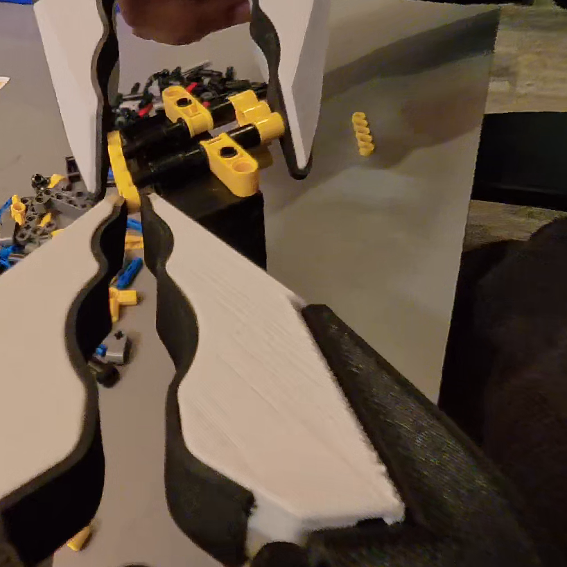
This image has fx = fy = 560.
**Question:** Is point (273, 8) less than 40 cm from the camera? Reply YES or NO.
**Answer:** YES

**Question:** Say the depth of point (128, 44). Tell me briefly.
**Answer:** The distance from the camera to point (128, 44) is 44.4 cm.

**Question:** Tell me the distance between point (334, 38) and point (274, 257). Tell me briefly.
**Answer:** The direct distance between point (334, 38) and point (274, 257) works out to 23.0 cm.

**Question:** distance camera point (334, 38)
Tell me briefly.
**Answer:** Point (334, 38) lies at roughly 43.2 cm from the camera.

